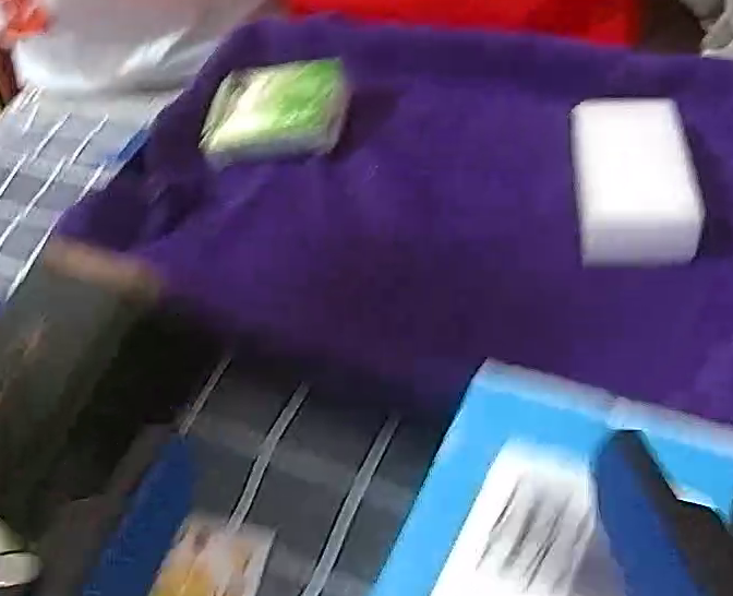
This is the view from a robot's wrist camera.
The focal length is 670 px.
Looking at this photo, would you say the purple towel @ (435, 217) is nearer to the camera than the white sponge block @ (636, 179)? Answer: no
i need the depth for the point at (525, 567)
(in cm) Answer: about 16.5 cm
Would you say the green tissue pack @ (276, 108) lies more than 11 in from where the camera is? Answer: yes
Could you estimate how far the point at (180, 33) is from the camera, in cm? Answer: about 41.5 cm
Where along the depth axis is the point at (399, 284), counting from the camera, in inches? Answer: about 11.7 in
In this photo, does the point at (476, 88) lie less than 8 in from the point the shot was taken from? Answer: no
